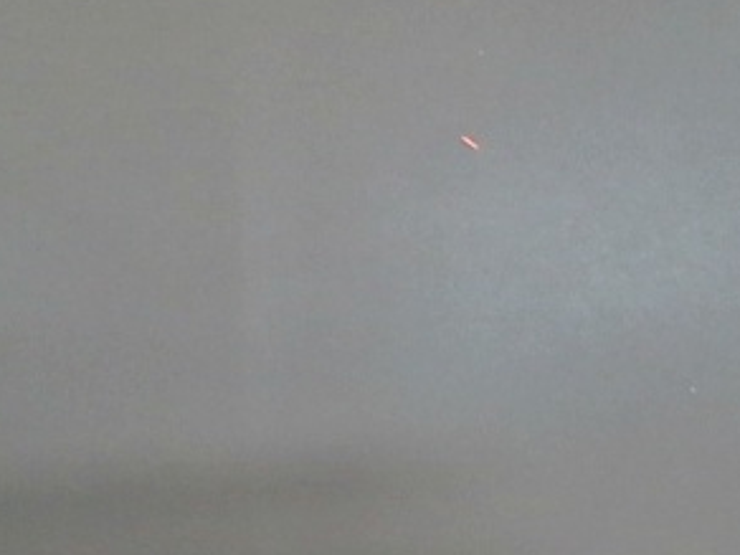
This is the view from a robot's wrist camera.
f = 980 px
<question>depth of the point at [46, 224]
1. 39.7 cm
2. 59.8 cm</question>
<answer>2.</answer>
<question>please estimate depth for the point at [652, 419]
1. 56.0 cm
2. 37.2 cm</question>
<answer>1.</answer>
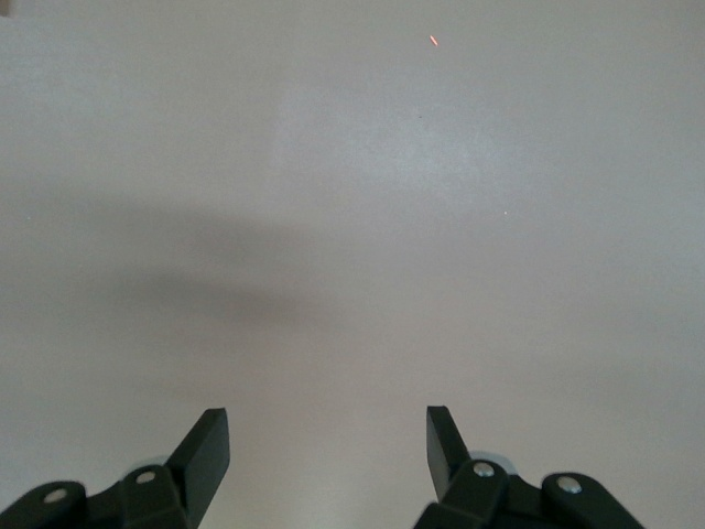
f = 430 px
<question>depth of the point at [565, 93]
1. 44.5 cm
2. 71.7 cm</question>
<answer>1.</answer>
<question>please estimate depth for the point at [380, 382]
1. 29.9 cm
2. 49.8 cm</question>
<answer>2.</answer>
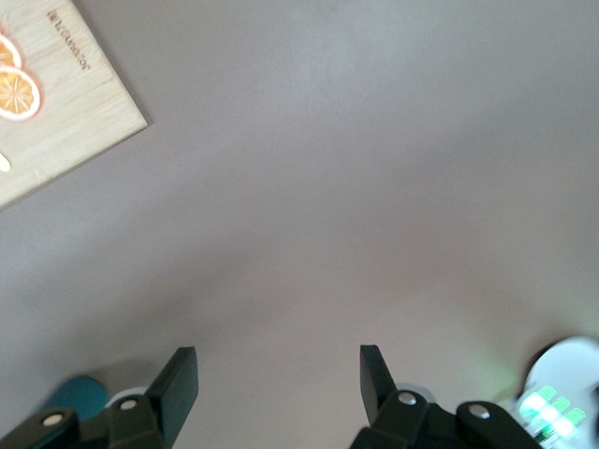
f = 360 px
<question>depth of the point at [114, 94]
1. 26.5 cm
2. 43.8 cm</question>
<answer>2.</answer>
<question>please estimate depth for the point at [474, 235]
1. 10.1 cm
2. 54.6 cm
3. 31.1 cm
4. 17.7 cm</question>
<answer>2.</answer>
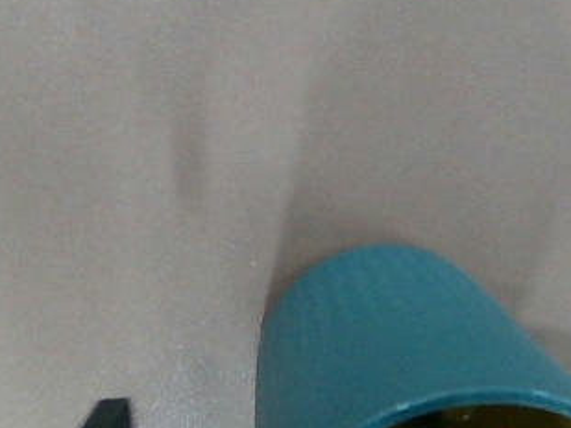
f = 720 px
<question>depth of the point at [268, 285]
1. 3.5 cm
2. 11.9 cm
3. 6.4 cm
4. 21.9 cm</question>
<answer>4.</answer>
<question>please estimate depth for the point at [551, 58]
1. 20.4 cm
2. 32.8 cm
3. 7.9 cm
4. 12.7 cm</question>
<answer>1.</answer>
